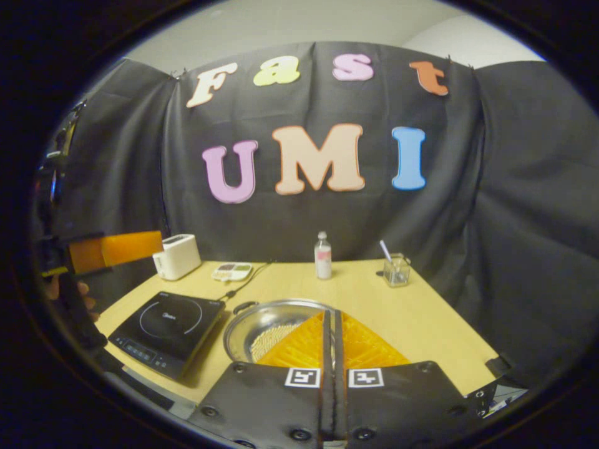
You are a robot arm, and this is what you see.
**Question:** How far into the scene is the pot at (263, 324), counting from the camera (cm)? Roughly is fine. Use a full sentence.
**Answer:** Seen from the camera, the pot at (263, 324) lies at a depth of 43 cm.

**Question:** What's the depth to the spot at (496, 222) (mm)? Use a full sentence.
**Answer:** The camera sees the spot at (496, 222) at a depth of 519 mm.

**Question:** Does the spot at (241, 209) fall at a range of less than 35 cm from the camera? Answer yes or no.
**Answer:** No.

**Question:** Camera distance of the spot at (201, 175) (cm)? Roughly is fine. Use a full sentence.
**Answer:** The spot at (201, 175) has a depth from the camera of 85 cm.

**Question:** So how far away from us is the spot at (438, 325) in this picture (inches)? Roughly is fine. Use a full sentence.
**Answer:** Relative to the camera, the spot at (438, 325) sits at a depth of 14 in.

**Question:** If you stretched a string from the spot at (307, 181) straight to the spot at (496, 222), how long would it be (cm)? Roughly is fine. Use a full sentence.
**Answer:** In the real scene, the spot at (307, 181) and the spot at (496, 222) are separated by 84 cm, point to point.

